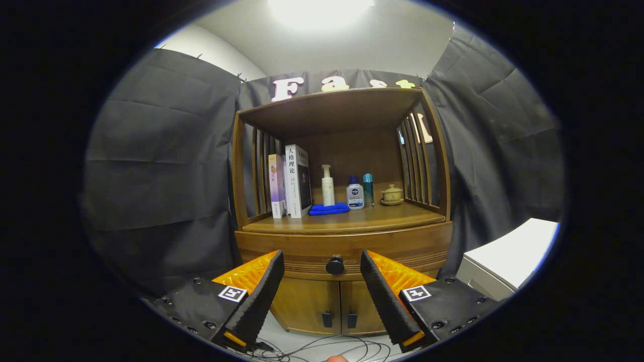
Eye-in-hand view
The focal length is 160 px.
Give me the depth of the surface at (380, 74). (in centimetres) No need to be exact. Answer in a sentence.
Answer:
It's roughly 113 centimetres from the lens.
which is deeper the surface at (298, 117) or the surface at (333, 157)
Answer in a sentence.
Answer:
The surface at (333, 157), it's more distant.
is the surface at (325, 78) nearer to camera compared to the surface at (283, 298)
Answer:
no
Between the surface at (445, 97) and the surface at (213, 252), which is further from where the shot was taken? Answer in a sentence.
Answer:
The surface at (445, 97) sits farther back.
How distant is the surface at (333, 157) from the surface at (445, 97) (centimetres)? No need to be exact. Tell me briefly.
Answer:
Best guess: 132 centimetres.
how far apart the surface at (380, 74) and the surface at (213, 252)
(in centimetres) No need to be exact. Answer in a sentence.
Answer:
My estimate is 205 centimetres.
